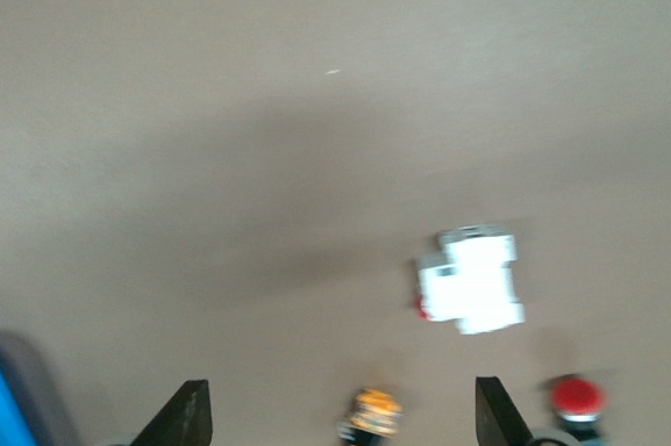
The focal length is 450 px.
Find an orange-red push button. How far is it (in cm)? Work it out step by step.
Position in the image: (364, 436)
Edges: (339, 424), (382, 445)
Span in the image = sqrt((382 - 339)**2 + (445 - 424)**2) = 48 px
Actual span ~ 4.2 cm
Depth = focal length * actual span / span in the image = 450 * 4.2 / 48 = 39.4 cm
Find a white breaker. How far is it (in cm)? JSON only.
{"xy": [469, 281], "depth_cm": 33.9}
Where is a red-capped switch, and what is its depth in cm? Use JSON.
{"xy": [576, 398], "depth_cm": 37.5}
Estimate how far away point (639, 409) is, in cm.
41.1
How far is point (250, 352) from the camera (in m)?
0.391
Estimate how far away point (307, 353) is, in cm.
39.2
